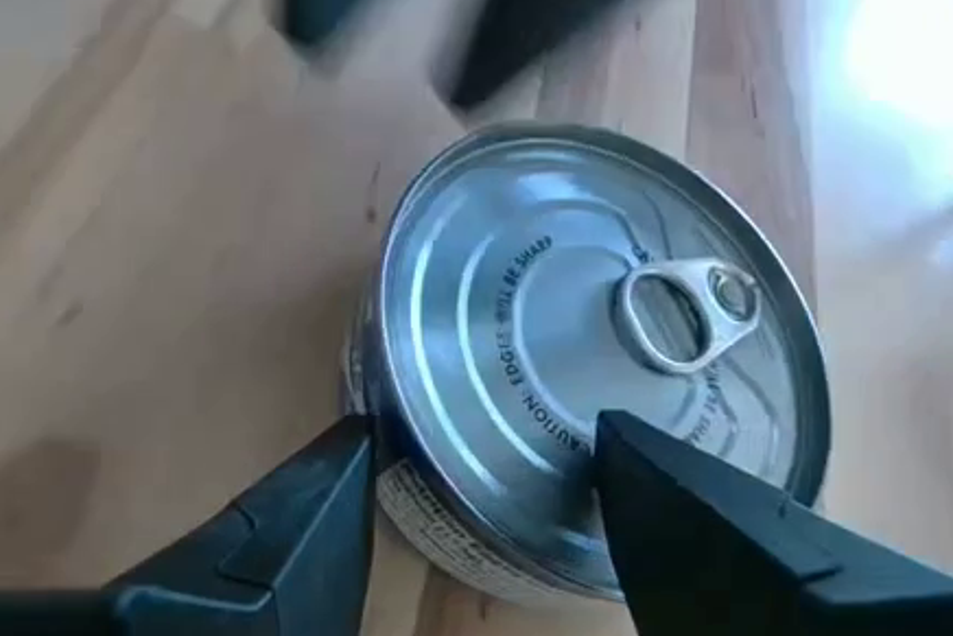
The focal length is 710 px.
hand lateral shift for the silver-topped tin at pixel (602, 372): 1.7 centimetres to the right
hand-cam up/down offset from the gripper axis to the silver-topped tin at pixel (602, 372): 0.9 centimetres up
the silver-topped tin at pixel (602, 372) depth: 11.2 centimetres
